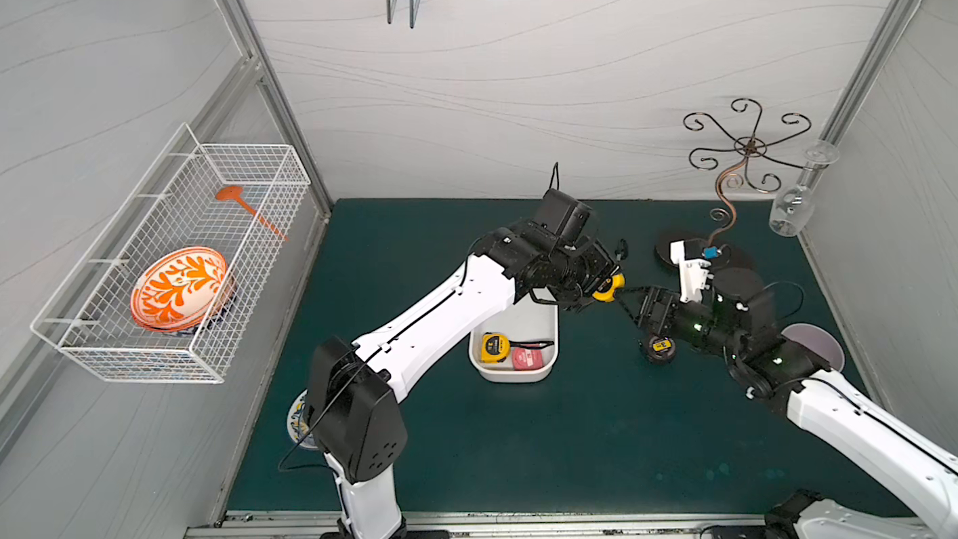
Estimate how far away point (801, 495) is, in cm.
69.0
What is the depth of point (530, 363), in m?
0.935
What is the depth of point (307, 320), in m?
1.019
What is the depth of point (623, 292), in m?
0.739
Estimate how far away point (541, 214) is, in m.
0.633
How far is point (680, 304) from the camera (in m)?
0.693
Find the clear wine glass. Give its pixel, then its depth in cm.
(788, 209), 90.2 cm
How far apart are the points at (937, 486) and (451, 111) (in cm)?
97.8
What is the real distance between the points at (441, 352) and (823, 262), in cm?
101.5
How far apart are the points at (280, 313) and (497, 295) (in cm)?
74.7
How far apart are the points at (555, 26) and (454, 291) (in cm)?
62.2
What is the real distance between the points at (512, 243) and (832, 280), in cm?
90.1
